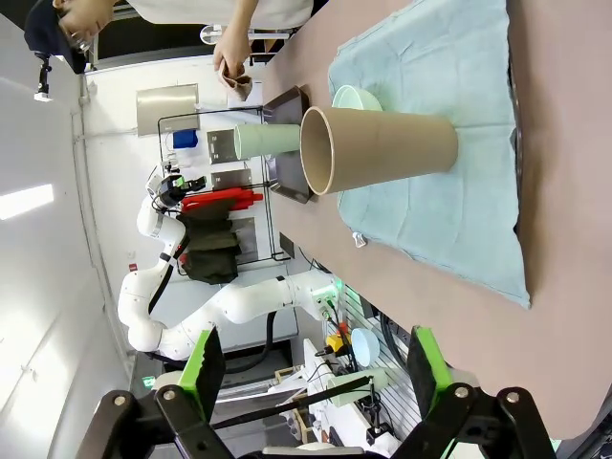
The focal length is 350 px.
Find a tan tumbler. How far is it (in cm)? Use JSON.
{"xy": [354, 148], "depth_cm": 29.8}
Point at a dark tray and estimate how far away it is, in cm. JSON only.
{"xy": [288, 109], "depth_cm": 88.9}
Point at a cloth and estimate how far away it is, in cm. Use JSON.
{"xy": [434, 59], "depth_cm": 34.4}
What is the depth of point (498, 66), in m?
0.259
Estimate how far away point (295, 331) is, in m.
4.834
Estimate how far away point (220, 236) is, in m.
4.333
